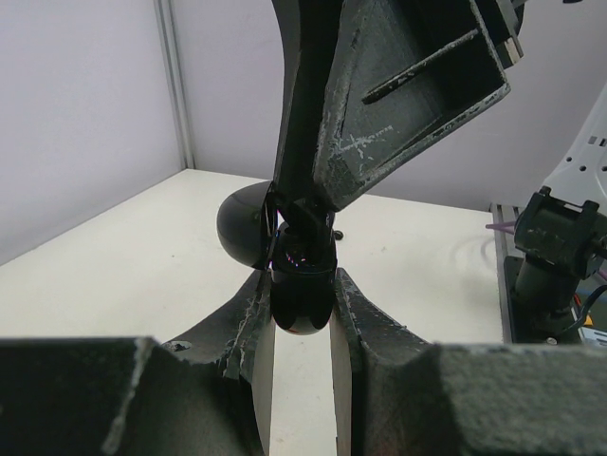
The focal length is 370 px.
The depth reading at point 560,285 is 42.7cm.
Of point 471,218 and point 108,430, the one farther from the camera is point 471,218.
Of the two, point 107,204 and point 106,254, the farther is point 107,204.
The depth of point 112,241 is 62.0cm.
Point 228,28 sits 76.9cm from the camera.
